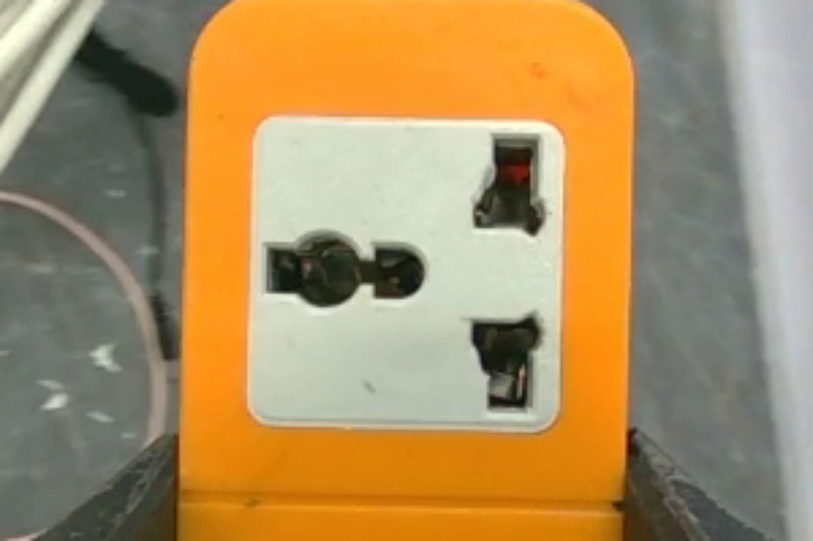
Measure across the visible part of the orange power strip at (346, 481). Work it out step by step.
Physical size: about 4.7 cm
Opposite edges: (182, 478), (620, 488)
Size in pixels = sqrt((620 - 182)^2 + (488 - 478)^2) = 438 px
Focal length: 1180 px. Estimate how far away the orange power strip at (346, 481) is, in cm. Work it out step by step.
Depth = focal length * physical size / size in pixels = 1180 * 4.7 / 438 = 12.7 cm
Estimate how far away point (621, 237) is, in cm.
12.7
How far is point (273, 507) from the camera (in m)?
0.126
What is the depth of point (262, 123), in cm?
12.5
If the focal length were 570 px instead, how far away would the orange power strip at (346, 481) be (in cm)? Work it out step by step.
Depth = focal length * physical size / size in pixels = 570 * 4.7 / 438 = 6.1 cm
